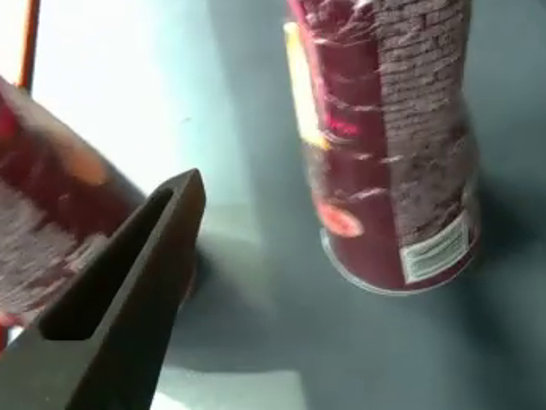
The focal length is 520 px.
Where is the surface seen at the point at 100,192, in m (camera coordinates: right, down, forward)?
(-0.053, -0.004, 0.174)

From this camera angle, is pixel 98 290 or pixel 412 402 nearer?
pixel 98 290

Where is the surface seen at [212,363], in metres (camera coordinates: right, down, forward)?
(-0.022, 0.060, 0.203)

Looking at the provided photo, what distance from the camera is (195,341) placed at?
21.0 centimetres

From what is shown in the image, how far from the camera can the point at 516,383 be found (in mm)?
166

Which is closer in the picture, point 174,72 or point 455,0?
point 455,0

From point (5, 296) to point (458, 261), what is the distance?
0.144 metres

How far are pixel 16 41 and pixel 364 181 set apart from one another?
31.2cm

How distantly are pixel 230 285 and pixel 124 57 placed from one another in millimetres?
182

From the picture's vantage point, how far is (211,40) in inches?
12.57

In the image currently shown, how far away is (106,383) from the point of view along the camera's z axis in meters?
0.084

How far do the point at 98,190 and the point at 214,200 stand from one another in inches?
3.18

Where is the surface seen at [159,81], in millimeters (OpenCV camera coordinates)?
(-64, -71, 311)

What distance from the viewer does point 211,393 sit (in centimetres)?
19.8

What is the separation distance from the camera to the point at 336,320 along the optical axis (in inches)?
7.79

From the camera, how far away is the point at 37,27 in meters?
0.374

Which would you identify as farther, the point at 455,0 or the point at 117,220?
the point at 117,220

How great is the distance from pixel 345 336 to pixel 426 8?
129 mm

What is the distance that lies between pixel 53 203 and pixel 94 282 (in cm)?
6.8

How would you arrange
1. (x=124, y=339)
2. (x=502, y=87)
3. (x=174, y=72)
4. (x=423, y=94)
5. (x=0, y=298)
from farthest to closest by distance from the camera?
(x=174, y=72)
(x=502, y=87)
(x=0, y=298)
(x=423, y=94)
(x=124, y=339)

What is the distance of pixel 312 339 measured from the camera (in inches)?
7.73

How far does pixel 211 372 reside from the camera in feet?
0.661

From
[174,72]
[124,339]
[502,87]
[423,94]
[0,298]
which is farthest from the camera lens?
[174,72]
